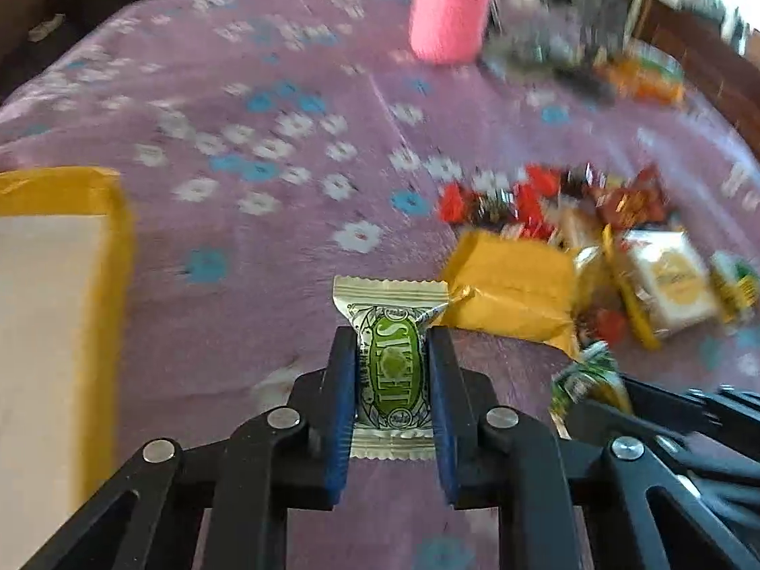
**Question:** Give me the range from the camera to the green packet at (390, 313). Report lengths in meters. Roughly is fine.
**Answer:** 0.11 m

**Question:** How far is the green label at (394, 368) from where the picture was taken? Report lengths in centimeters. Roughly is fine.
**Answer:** 10 cm

